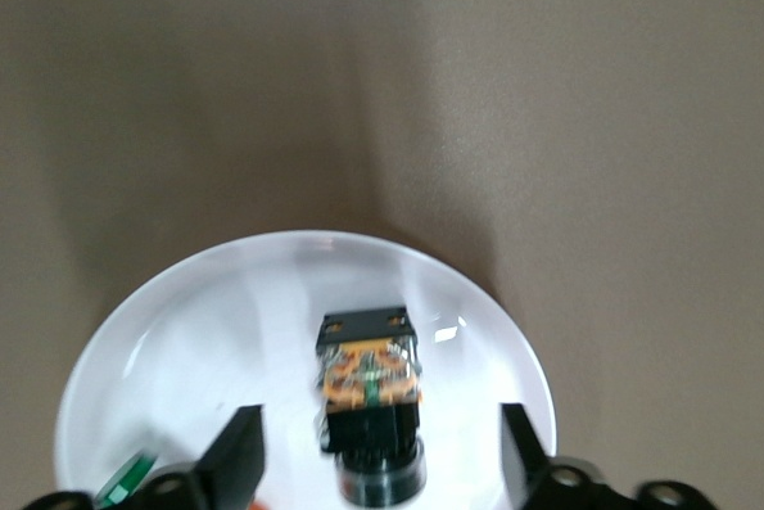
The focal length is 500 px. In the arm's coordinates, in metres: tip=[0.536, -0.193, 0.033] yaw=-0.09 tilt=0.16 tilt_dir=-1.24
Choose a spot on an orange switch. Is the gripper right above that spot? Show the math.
Orange switch: at (370, 398)
Spot straight below the gripper: (380, 413)
Gap right in the picture ~ -0.003 m
Gap up in the picture ~ 0.005 m
Picture right, in the arm's axes = (cos(yaw), sin(yaw)) = (cos(-0.09), sin(-0.09)) = (0.996, -0.090)
Picture up, in the arm's axes = (-sin(yaw), cos(yaw)) = (0.090, 0.996)
Move = gap right * picture right + gap up * picture up = -0.003 * (0.996, -0.090) + 0.005 * (0.090, 0.996) = (-0.003, 0.005) m
New position = tip + move = (0.536, -0.193) + (-0.003, 0.005) = (0.533, -0.188) m
Length of the move = sqrt((-0.003)**2 + 0.005**2) = 0.006 m
Lined up (within 0.02 m)? 0.006 < 0.02, so yes
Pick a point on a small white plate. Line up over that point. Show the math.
Small white plate: at (168, 315)
Spot straight below the gripper: (380, 413)
Gap right in the picture ~ -0.076 m
Gap up in the picture ~ 0.028 m
Picture right, in the arm's axes = (cos(yaw), sin(yaw)) = (cos(-0.09), sin(-0.09)) = (0.996, -0.090)
Picture up, in the arm's axes = (-sin(yaw), cos(yaw)) = (0.090, 0.996)
Move = gap right * picture right + gap up * picture up = -0.076 * (0.996, -0.090) + 0.028 * (0.090, 0.996) = (-0.073, 0.035) m
New position = tip + move = (0.536, -0.193) + (-0.073, 0.035) = (0.463, -0.158) m
Length of the move = sqrt((-0.073)**2 + 0.035**2) = 0.081 m
Already lined up (within 0.02 m)? 0.081 >= 0.02, so no
